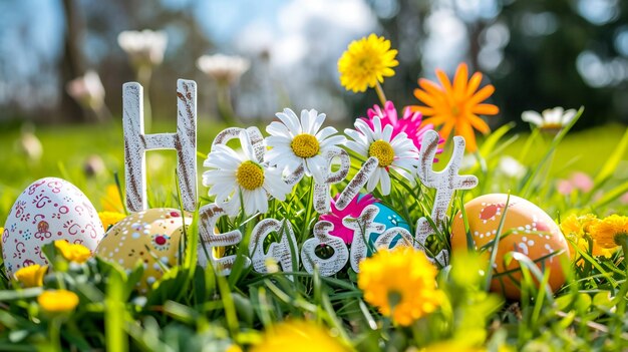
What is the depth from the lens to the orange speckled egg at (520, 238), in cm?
31.0
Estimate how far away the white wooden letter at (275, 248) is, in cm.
32.0
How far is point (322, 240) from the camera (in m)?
0.324
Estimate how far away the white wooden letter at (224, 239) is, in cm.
30.9
